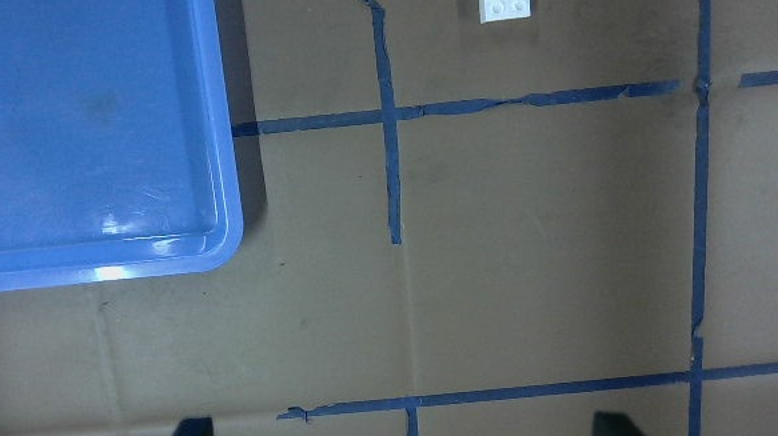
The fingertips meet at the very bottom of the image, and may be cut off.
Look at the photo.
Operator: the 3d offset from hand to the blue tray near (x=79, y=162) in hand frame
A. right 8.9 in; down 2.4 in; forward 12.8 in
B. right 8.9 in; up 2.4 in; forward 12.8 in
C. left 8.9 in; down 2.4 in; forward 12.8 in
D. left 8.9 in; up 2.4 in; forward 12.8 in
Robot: D.
